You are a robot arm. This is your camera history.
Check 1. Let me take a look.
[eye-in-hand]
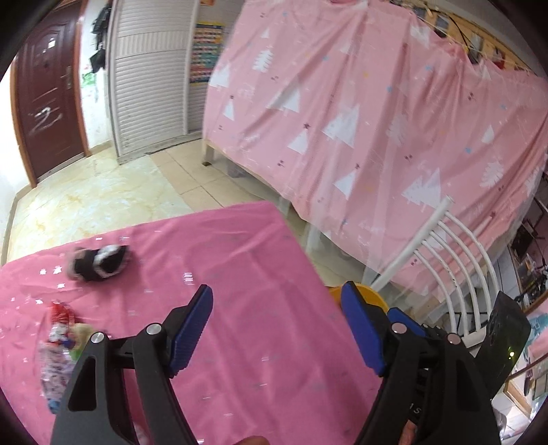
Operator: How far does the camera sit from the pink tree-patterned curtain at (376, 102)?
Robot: Around 73.1 cm
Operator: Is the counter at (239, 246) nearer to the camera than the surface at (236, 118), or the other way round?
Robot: The counter at (239, 246)
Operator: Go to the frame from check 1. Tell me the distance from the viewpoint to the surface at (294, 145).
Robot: Around 109.4 cm
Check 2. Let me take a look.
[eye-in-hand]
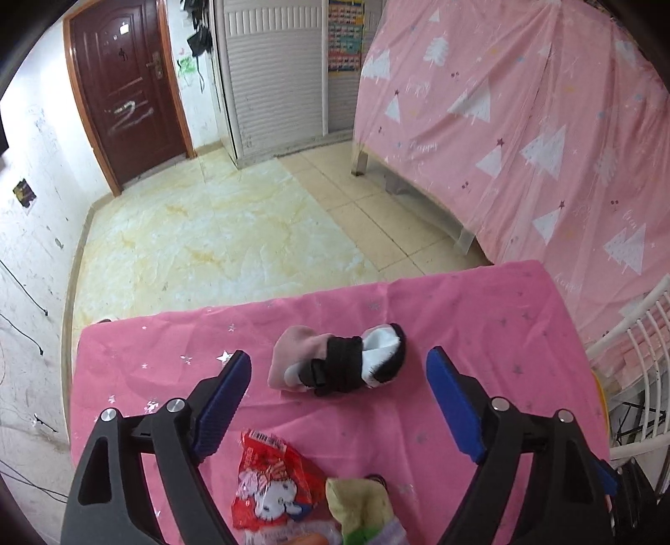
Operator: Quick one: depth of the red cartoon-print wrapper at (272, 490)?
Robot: Around 11.6 cm
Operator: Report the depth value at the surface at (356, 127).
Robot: Around 139.1 cm
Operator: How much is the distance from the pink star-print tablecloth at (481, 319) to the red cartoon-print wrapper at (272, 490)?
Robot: Around 22.5 cm
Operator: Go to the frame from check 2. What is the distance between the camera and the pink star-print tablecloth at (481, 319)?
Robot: Around 21.7 cm
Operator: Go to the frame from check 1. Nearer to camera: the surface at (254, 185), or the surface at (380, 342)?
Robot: The surface at (380, 342)
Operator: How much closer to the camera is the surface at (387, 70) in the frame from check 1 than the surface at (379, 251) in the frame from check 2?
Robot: 66.1 cm
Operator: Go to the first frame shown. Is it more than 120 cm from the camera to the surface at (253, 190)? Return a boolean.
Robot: True
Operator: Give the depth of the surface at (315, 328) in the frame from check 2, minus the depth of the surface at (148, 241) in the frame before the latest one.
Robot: -4.6 cm
